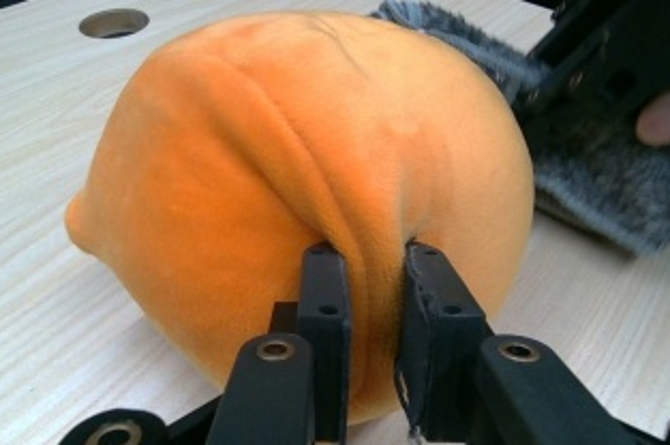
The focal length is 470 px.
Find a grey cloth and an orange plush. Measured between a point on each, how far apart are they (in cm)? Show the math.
Grey cloth: pixel (621, 187), depth: about 18.3 cm
Orange plush: pixel (309, 129), depth: about 9.2 cm
Gap in the image plane: about 12.0 cm
Depth gap = 18.3 - 9.2 = 9.1 cm
Distance = sqrt(gap in the image plane^2 + depth gap^2) = sqrt(12.0^2 + 9.1^2) = 15.1 cm
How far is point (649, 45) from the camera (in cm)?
13.7
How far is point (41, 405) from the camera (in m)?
0.159
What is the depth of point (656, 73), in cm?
14.1
